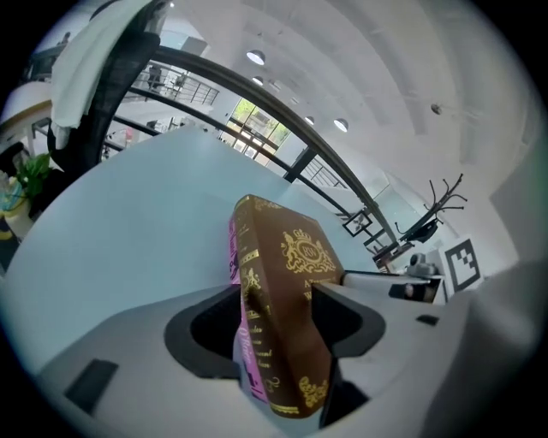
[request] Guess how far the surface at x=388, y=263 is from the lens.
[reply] I'd say 46.4 inches.
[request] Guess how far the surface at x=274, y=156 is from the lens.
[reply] I'd say 26.0 inches.
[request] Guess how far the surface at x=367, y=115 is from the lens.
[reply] I'd say 119.9 inches.
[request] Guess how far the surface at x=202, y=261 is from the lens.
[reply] I'd say 5.4 inches.
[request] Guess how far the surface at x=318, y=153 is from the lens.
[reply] I'd say 25.4 inches.
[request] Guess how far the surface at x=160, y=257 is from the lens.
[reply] I'd say 4.3 inches.
